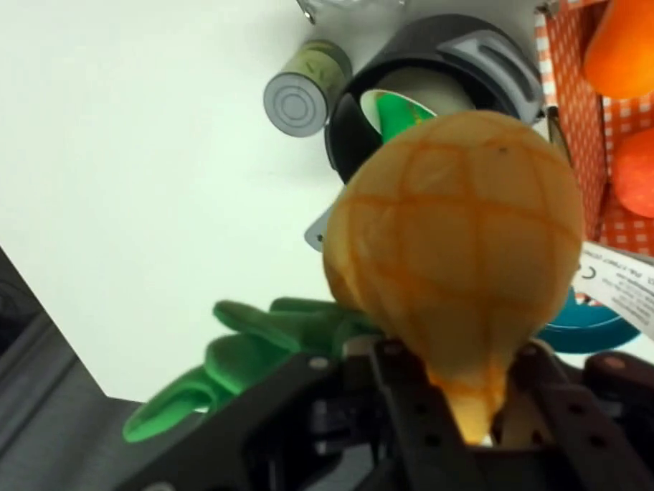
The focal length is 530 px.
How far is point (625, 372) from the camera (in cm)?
11.5
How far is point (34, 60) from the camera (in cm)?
44.5
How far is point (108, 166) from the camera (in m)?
0.502
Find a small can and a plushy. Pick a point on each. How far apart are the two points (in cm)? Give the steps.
Small can: pixel (302, 90), depth ~ 32.2 cm
Plushy: pixel (452, 235), depth ~ 12.6 cm
Gap across the image ~ 10.8 cm
Depth gap = 32.2 - 12.6 = 19.6 cm
Total distance = sqrt(gap across the image**2 + depth gap**2) = sqrt(10.8**2 + 19.6**2) = 22.4 cm
